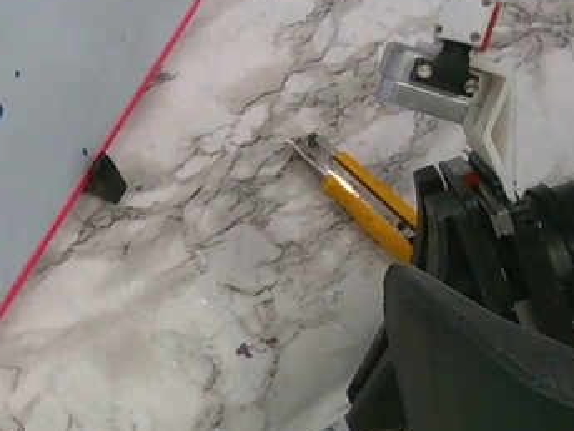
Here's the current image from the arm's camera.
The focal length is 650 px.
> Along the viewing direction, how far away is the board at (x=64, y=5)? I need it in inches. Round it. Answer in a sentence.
The z-distance from the camera to the board at (x=64, y=5) is 11 inches.
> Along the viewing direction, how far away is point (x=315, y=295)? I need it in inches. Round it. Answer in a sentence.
The z-distance from the camera to point (x=315, y=295) is 15 inches.
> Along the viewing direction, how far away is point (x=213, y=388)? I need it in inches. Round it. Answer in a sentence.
The z-distance from the camera to point (x=213, y=388) is 14 inches.
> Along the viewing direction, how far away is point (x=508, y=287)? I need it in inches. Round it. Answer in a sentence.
The z-distance from the camera to point (x=508, y=287) is 10 inches.
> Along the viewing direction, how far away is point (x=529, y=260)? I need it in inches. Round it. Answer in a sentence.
The z-distance from the camera to point (x=529, y=260) is 10 inches.
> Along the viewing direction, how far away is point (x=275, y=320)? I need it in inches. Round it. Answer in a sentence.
The z-distance from the camera to point (x=275, y=320) is 15 inches.
